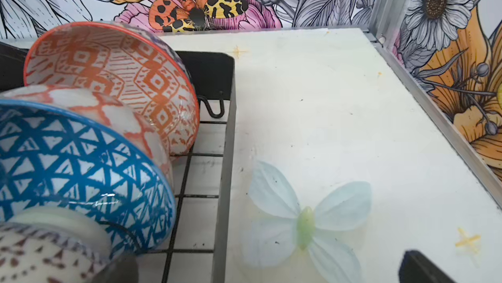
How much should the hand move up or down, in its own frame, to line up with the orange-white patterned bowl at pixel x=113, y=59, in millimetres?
up: 26 millimetres

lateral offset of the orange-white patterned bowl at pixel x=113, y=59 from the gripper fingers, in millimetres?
left: 123 millimetres

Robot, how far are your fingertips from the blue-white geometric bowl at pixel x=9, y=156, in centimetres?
13.8 centimetres

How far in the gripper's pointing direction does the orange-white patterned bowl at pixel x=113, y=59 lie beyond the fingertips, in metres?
0.151 metres

